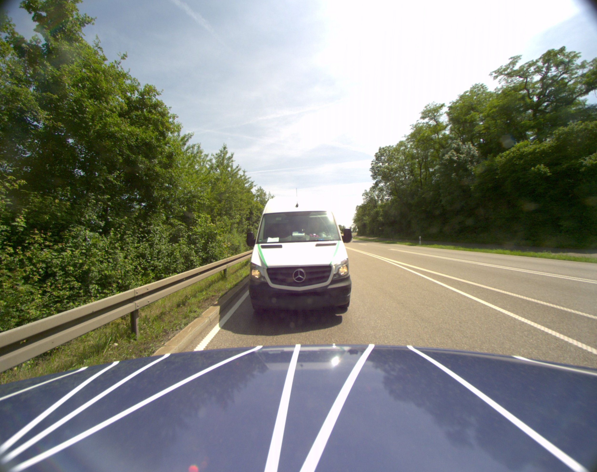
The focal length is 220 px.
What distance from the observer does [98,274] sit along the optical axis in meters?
5.09

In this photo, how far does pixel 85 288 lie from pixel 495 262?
16566 millimetres

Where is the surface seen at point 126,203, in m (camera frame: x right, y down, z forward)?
(-5.57, -1.05, 7.04)

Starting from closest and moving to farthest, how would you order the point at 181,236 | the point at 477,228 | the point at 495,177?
the point at 181,236 → the point at 495,177 → the point at 477,228

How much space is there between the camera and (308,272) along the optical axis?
11.8 feet

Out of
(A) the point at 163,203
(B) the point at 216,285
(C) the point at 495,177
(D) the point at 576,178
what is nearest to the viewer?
(B) the point at 216,285

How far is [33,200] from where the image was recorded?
15.8 ft

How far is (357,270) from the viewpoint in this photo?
1039cm

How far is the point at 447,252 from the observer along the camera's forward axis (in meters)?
17.9

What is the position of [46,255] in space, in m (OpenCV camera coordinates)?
(-4.98, 0.37, 4.30)

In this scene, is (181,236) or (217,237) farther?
(217,237)

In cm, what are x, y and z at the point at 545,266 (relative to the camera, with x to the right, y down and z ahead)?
(1156, 140, 1018)

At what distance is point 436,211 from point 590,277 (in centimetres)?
2779

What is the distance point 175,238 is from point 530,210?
2675cm

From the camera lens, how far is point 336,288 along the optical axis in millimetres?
3785

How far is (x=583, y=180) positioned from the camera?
1552 cm

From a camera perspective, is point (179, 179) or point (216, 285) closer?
point (216, 285)

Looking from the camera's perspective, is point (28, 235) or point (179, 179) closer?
point (28, 235)

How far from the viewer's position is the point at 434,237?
32.8 meters

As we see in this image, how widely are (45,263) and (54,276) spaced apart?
305mm

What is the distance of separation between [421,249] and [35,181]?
969 inches

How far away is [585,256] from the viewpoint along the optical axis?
13831mm

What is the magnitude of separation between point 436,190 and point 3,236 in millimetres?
40992
